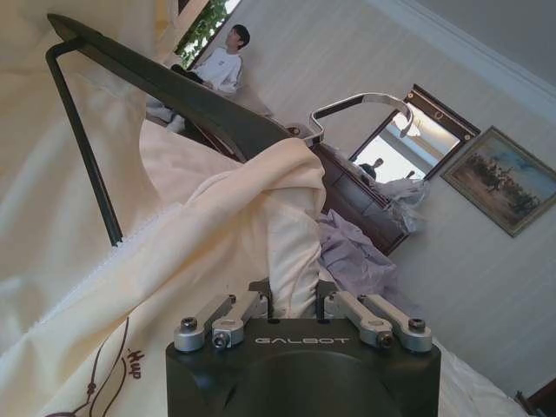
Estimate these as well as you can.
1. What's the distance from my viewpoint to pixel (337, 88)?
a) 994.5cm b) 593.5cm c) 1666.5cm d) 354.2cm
d) 354.2cm
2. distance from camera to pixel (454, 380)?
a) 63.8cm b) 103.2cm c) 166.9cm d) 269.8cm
b) 103.2cm
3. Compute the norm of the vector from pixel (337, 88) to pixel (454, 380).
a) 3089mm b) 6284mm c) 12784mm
a) 3089mm
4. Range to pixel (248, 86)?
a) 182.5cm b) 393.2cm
b) 393.2cm
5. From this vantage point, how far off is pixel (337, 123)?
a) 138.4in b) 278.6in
a) 138.4in
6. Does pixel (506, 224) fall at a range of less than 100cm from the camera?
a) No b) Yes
a) No
